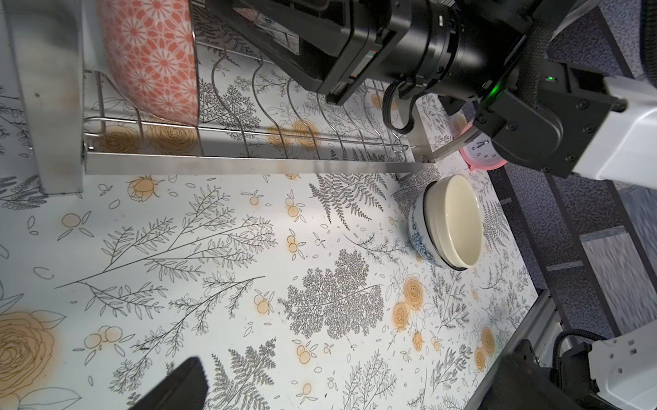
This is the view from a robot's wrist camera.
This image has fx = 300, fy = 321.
1. Determine the distance from the spot at [213, 243] to the pink patterned bowl at [149, 26]. Use millimeters.
157 mm
2. Would you say the pink patterned bowl at [149, 26] is behind the spot at [642, 175], depth-wise, from the camera's view? True or false?
false
3. So how far away from us is the spot at [213, 243] in this picture, in millimeters?
264 mm
